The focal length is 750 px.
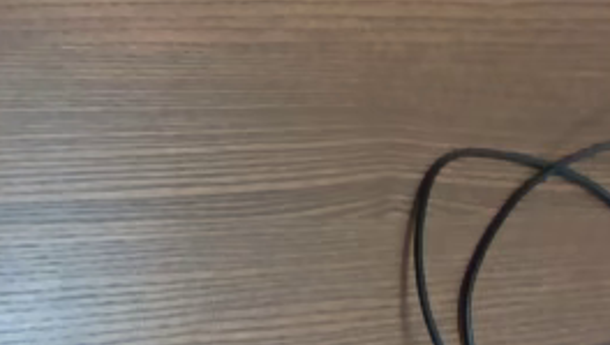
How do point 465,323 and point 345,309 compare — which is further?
point 465,323

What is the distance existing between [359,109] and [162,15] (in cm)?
12.4

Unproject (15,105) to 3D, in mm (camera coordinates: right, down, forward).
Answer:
(-136, -33, 339)

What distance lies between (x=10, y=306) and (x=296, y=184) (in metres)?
0.166

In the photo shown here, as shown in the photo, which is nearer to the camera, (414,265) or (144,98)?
(144,98)

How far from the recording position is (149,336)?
0.338 metres

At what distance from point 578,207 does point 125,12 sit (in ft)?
1.000

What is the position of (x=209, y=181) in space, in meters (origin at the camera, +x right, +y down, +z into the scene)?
(-0.049, 0.005, 0.381)

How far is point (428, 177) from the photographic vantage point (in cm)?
45.4

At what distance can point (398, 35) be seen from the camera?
47.9 centimetres

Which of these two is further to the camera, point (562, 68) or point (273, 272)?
point (562, 68)

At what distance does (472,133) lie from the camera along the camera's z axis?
1.590ft

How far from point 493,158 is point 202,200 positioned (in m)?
0.196

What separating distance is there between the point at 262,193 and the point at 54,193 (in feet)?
0.361

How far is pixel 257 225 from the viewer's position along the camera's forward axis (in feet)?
1.270

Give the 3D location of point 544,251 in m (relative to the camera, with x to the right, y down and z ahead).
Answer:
(0.138, 0.048, 0.484)

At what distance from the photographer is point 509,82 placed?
1.688 ft

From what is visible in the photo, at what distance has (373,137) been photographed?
444 millimetres

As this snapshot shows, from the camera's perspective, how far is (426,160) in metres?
0.459

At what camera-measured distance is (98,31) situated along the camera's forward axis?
0.375 m

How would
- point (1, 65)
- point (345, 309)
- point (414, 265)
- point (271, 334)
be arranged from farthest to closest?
point (414, 265) → point (345, 309) → point (271, 334) → point (1, 65)

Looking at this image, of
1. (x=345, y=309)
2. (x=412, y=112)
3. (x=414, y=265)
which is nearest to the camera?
(x=345, y=309)

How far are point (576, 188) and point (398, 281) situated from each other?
156mm
